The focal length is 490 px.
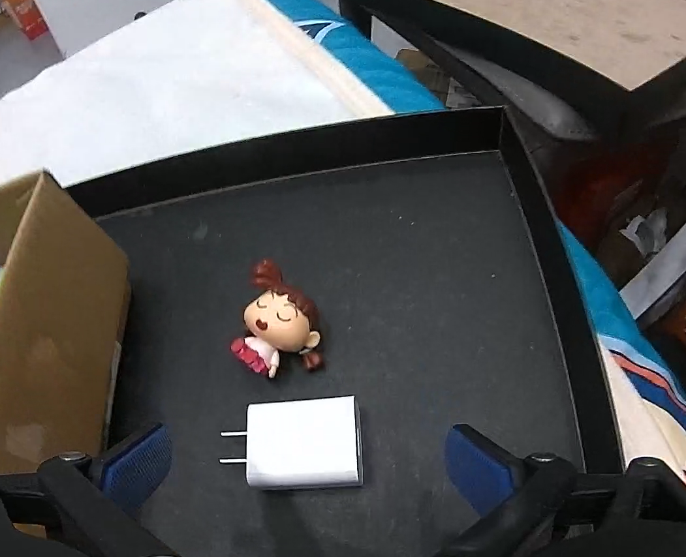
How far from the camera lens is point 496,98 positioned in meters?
0.364

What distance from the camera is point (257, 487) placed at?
196mm

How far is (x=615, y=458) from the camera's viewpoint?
161mm

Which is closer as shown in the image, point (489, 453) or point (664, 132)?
point (489, 453)

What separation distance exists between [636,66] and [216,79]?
36.0 cm

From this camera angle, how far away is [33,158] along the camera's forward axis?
36.0 centimetres

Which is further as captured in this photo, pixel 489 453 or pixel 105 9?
pixel 105 9

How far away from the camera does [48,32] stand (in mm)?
1552

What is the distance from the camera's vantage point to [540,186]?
8.82 inches

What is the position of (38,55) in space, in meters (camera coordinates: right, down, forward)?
(-1.135, -0.885, 1.451)

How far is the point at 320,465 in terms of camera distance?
0.592 feet

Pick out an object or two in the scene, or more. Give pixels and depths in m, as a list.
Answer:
- brown-haired girl figurine (277, 332): 0.209 m
- white charger plug (307, 451): 0.183 m

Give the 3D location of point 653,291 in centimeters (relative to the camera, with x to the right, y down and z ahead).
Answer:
(35.7, 0.9, 47.6)

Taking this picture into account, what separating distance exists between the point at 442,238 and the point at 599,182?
314 mm

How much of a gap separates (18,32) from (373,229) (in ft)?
7.570

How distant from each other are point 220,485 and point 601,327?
0.196 m

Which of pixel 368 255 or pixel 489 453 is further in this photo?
pixel 368 255

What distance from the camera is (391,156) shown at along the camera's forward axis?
28.3 centimetres
